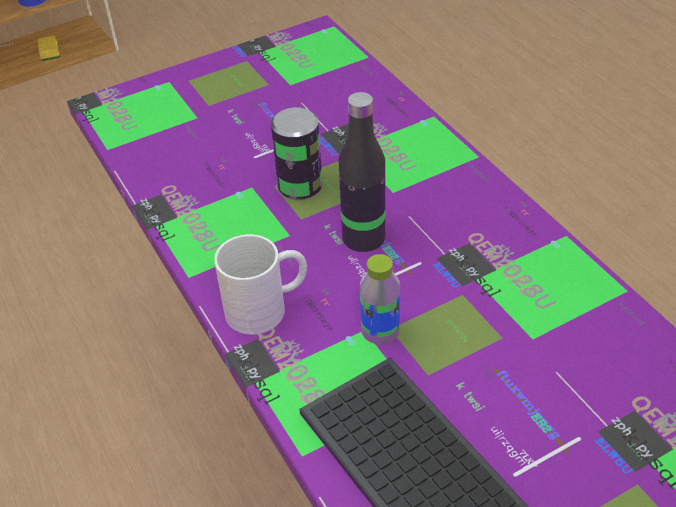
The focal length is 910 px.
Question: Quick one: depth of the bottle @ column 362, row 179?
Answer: ~1.15 m.

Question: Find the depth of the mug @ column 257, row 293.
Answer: ~1.10 m.

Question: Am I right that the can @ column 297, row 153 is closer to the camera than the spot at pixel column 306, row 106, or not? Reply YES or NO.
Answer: YES.

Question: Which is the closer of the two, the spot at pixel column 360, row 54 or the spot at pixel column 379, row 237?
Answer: The spot at pixel column 379, row 237.

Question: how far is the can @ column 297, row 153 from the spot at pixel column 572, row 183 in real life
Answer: ~1.35 m.

